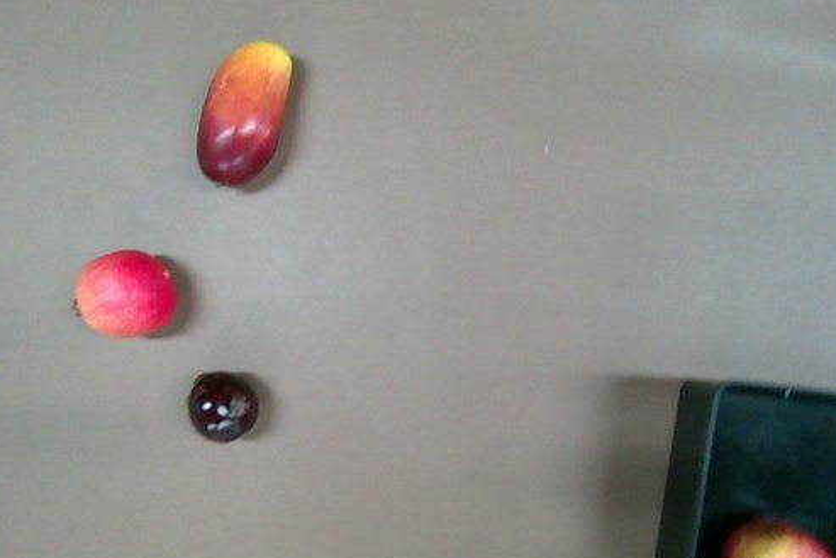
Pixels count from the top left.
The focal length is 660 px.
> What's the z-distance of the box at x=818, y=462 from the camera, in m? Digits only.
0.54
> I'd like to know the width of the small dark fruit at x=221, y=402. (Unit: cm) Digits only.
6
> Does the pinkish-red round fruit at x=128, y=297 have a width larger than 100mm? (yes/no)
No.
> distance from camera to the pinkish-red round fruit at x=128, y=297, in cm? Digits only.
54
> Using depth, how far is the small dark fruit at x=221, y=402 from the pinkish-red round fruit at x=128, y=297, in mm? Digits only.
115
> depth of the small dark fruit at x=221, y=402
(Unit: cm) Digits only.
55
